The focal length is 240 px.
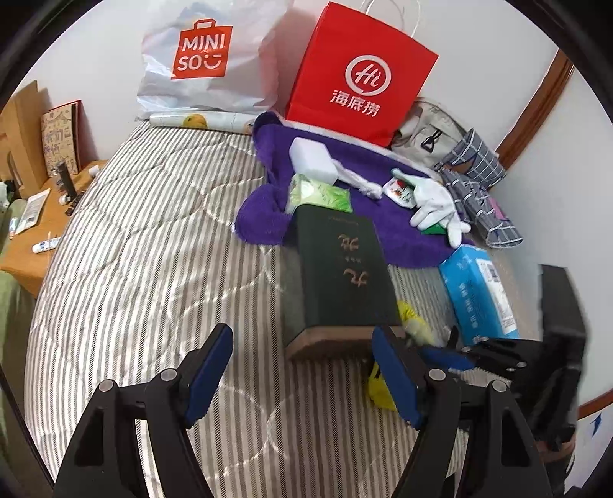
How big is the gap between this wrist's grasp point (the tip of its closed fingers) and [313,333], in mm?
13

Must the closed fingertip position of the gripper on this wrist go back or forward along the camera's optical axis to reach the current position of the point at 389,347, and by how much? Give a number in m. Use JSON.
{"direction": "back", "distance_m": 0.036}

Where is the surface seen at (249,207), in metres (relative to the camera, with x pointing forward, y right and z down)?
(0.217, -0.051, -0.056)

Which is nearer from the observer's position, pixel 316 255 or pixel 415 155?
pixel 316 255

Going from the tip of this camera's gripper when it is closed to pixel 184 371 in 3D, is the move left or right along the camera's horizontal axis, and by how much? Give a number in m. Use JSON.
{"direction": "left", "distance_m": 0.045}

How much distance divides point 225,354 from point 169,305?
0.349 feet

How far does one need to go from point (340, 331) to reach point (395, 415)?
5.14 inches

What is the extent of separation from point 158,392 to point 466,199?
1.761ft

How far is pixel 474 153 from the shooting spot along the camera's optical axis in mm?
394

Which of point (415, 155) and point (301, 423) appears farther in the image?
point (415, 155)

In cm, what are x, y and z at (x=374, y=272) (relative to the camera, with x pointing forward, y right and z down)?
(17.8, 5.6, 0.6)

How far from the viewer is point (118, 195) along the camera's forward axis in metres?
0.21

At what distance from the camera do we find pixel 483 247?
0.43 m

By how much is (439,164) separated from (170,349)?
60.0 cm

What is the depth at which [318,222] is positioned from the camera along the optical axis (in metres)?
0.19

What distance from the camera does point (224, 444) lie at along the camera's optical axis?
0.13 m

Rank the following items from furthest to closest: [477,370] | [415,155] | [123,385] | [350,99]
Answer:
[415,155]
[350,99]
[477,370]
[123,385]

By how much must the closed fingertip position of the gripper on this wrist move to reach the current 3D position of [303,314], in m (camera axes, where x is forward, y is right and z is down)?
(0.019, 0.001, -0.003)

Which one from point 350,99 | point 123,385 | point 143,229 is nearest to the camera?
point 123,385

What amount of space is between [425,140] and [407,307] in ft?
1.38

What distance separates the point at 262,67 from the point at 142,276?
13.23 inches

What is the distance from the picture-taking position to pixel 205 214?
0.24 metres

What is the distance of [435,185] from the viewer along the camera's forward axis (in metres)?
0.32

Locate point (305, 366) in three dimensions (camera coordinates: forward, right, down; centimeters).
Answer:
(18.6, 0.2, 8.5)

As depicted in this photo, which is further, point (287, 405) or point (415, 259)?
point (415, 259)

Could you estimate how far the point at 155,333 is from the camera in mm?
159

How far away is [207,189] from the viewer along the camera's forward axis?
25.6 centimetres
